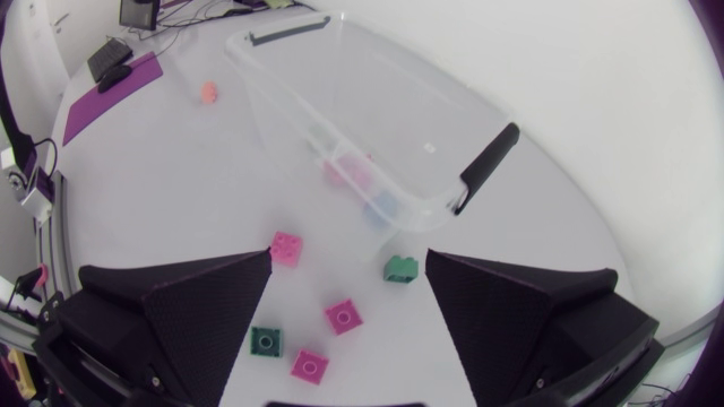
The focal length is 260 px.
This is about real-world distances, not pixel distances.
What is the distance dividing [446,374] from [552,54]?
23.30 inches

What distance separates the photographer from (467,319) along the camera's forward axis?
0.226 ft

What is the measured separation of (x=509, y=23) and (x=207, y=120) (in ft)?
2.085

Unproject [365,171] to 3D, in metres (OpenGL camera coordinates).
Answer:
(0.008, 0.011, -0.146)

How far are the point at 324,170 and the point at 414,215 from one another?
0.117 metres

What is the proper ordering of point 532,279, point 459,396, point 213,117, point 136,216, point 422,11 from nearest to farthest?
point 532,279, point 459,396, point 136,216, point 213,117, point 422,11

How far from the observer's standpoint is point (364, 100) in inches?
14.16

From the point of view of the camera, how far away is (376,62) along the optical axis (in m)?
0.310

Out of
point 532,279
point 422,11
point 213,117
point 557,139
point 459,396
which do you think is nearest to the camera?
point 532,279

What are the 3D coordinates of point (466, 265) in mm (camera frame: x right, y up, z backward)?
(36, -23, -72)

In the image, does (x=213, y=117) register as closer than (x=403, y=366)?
No

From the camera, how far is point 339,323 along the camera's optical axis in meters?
0.235

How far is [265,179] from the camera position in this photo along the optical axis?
0.341 m

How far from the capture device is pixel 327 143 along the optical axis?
0.160 metres

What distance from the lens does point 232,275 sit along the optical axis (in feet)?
0.233

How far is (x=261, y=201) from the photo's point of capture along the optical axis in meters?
0.322

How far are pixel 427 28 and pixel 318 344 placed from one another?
69.3 cm

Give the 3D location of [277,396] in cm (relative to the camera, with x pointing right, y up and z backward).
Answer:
(-7.7, -21.4, -19.6)

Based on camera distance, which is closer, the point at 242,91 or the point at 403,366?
the point at 403,366

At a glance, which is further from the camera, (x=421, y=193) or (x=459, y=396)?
(x=421, y=193)

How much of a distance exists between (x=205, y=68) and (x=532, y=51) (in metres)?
0.737

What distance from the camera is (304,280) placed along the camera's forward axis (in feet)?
0.897

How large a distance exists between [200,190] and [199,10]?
1031 millimetres
